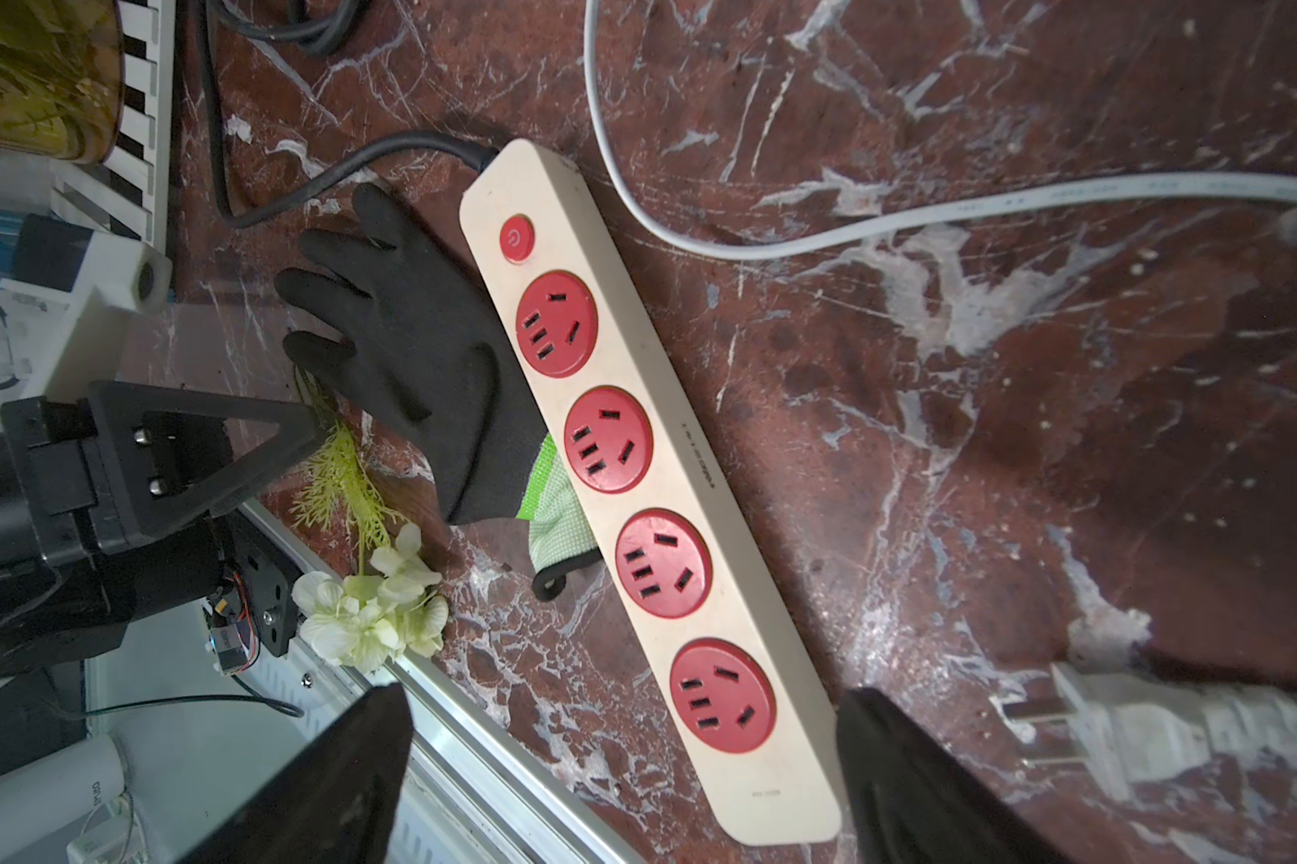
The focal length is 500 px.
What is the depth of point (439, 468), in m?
0.248
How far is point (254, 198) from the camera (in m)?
0.333
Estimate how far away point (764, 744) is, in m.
0.165
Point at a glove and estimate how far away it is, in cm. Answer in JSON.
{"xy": [424, 365], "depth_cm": 25.1}
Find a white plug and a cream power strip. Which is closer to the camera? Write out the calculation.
White plug: at (1145, 728), depth ≈ 12.9 cm
Cream power strip: at (748, 700), depth ≈ 16.4 cm
Depths: 12.9 < 16.4
Answer: white plug
